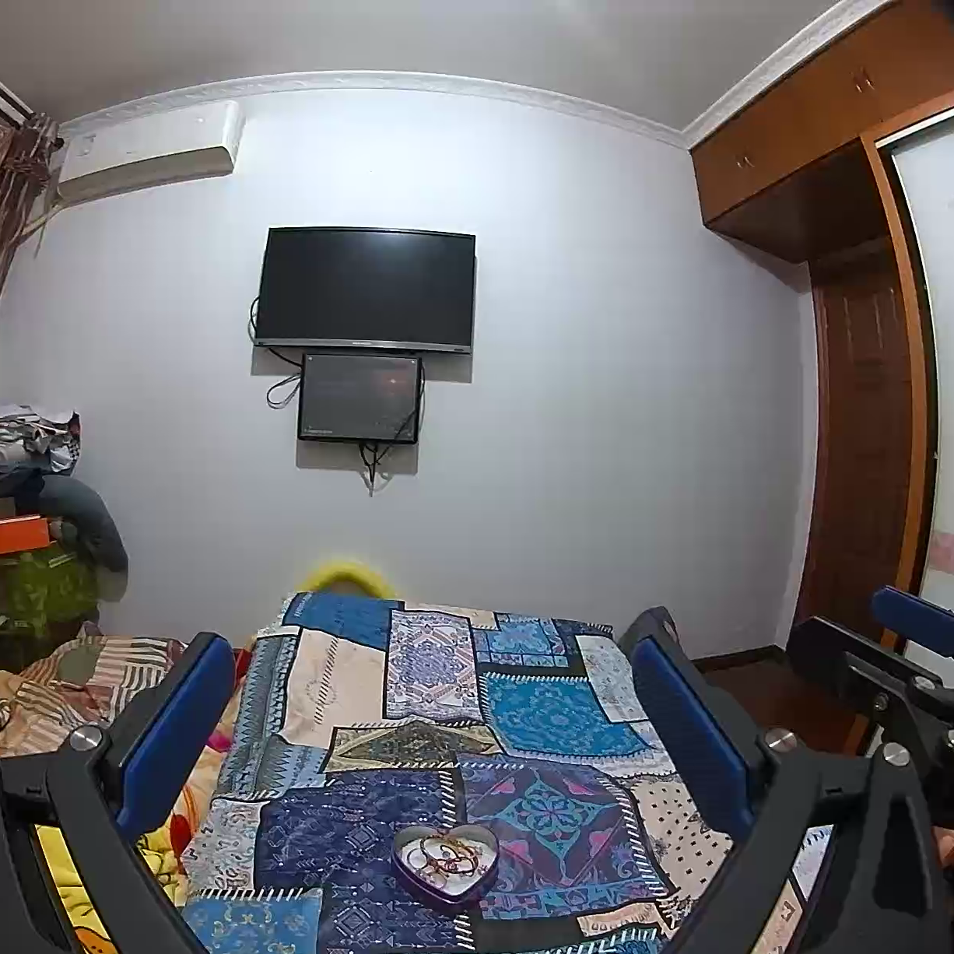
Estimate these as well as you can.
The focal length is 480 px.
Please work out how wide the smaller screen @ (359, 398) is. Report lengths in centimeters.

38.6cm

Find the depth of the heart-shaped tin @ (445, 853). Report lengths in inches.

14.1in

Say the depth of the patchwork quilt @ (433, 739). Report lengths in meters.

0.595m

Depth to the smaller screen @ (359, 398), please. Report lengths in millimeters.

1504mm

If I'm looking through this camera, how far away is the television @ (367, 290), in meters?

1.466m

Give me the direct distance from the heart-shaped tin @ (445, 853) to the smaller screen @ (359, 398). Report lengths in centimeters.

134.7cm

